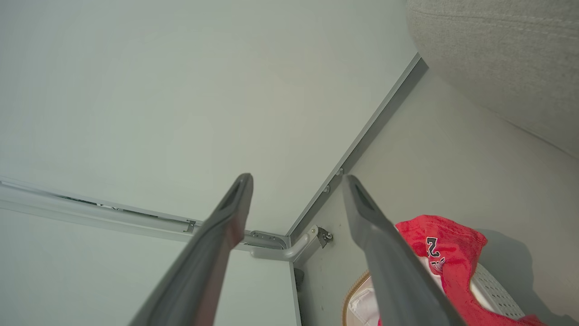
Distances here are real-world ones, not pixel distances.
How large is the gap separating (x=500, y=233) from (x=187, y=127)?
0.760 metres

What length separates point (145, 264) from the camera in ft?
2.143

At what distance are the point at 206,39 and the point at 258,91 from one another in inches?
6.87

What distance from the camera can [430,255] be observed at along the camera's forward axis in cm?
32.5

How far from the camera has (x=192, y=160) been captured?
0.712 metres

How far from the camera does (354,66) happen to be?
1.990 feet

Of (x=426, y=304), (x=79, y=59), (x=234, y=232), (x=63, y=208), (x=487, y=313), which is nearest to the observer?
(x=426, y=304)

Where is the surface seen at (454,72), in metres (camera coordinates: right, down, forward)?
(0.214, -0.116, 0.281)

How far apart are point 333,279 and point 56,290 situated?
2.534ft

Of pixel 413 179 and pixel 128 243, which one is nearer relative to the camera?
pixel 413 179

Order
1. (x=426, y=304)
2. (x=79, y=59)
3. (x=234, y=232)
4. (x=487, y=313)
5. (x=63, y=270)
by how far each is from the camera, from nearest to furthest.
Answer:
(x=426, y=304), (x=234, y=232), (x=487, y=313), (x=79, y=59), (x=63, y=270)

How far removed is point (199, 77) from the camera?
56.9 cm

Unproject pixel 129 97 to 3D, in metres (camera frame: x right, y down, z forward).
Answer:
(-0.416, -0.168, 0.566)

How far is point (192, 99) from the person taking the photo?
0.599 m

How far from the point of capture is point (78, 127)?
0.587 metres

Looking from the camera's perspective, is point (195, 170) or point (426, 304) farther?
point (195, 170)

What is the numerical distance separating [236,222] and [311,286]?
904 millimetres

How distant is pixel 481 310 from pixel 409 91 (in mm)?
619

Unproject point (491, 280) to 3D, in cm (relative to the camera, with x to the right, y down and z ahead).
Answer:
(29.7, 17.4, 31.2)

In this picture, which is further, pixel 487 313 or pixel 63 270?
pixel 63 270

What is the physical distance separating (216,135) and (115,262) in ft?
1.530

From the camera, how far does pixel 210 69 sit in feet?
1.846

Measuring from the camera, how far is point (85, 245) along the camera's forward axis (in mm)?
616
